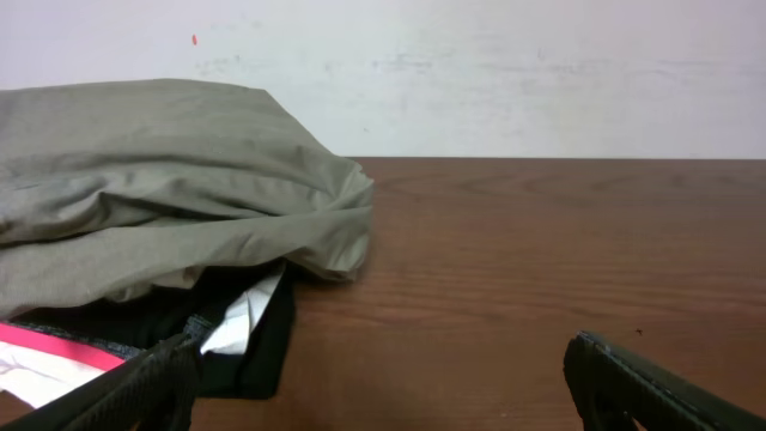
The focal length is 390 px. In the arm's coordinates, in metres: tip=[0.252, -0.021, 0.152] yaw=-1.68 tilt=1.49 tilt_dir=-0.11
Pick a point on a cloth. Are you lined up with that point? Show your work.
Cloth: pixel (169, 178)
Spot straight below the gripper: below the picture
Gap right in the picture ≈ -0.114 m
Gap up in the picture ≈ 0.119 m
Picture right, in the arm's axes = (cos(yaw), sin(yaw)) = (cos(-1.68), sin(-1.68)) = (-0.109, -0.994)
Picture up, in the arm's axes = (-sin(yaw), cos(yaw)) = (0.994, -0.109)
Move = gap right * picture right + gap up * picture up = -0.114 * (-0.109, -0.994) + 0.119 * (0.994, -0.109) = (0.131, 0.100) m
Goal = tip + move = (0.252, -0.021) + (0.131, 0.100) = (0.383, 0.079) m
Length of the move = sqrt(0.131^2 + 0.100^2) = 0.165 m
Lined up (within 0.02 m)? 0.165 >= 0.02, so no
